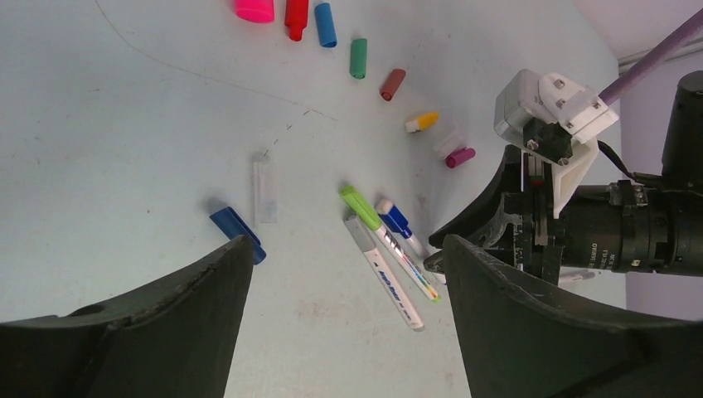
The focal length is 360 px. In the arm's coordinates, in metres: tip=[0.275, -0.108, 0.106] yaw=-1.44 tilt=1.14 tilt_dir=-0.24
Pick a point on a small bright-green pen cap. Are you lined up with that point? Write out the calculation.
Small bright-green pen cap: at (350, 194)
Spot straight below the gripper: (252, 243)
Error right in the image ≈ 0.073 m
Error up in the image ≈ 0.038 m
Image right, in the arm's axes = (cos(yaw), sin(yaw)) = (cos(-1.44), sin(-1.44)) = (0.130, -0.991)
Image up, in the arm's axes = (-sin(yaw), cos(yaw)) = (0.991, 0.130)
Move = error right · image right + error up · image up = 0.073 · (0.130, -0.991) + 0.038 · (0.991, 0.130) = (0.047, -0.067) m
Target = tip + move = (0.275, -0.108) + (0.047, -0.067) = (0.322, -0.175) m
Distance to move = √(0.047² + (-0.067)²) = 0.082 m
Lined up (within 0.02 m)? 0.082 ≥ 0.02, so no
